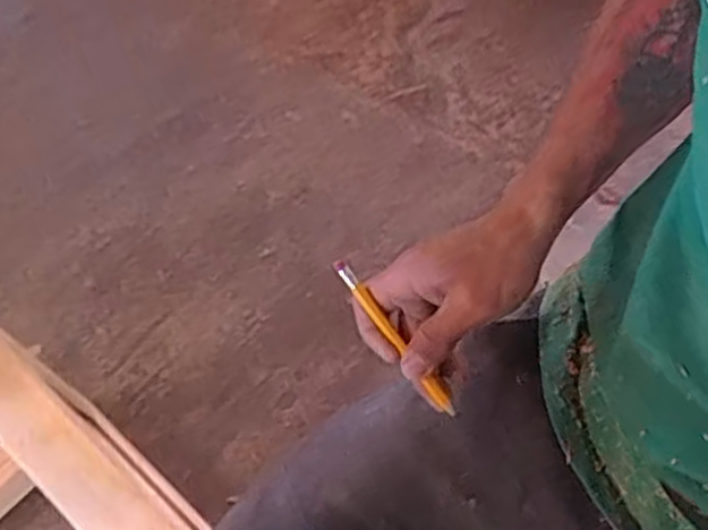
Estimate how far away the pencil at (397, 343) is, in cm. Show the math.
Edges: (345, 264), (453, 416)
Actual size across the line of sight ≈ 11.9 cm
Size in pixels = √((453 − 345)² + (416 − 264)²) = 186 px
Focal length ≈ 750 px
Depth = focal length × actual size ÷ size in pixels = 750 × 11.9 ÷ 186 = 48.0 cm
